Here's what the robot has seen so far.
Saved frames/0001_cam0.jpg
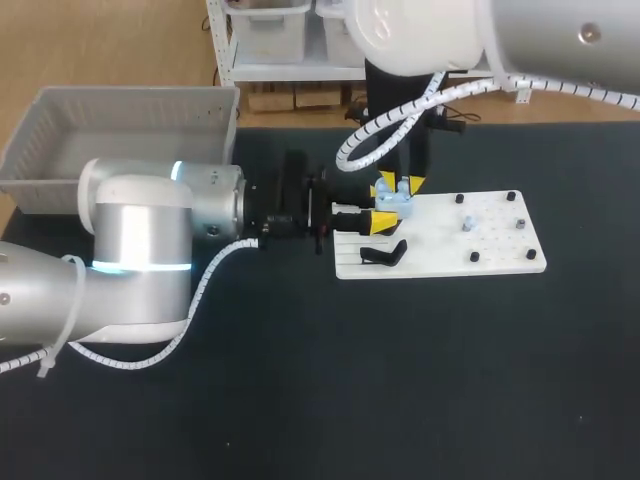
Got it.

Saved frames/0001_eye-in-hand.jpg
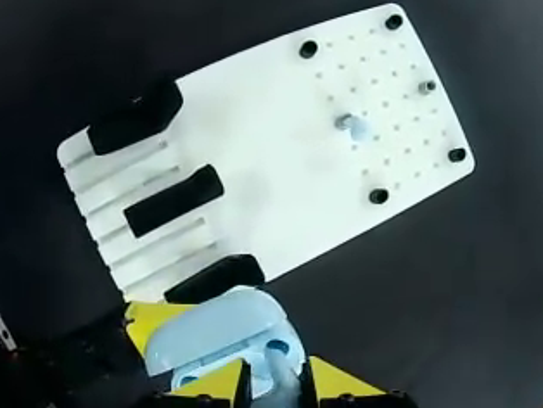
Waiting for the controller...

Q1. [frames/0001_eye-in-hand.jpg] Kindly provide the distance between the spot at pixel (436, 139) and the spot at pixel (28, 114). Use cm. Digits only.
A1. 32.8

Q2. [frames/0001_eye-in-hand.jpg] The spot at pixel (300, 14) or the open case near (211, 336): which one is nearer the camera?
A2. open case near (211, 336)

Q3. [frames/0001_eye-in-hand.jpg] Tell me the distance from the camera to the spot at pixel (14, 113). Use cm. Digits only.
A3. 23.7

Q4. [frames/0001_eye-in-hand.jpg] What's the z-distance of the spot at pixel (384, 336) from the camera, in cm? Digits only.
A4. 27.8

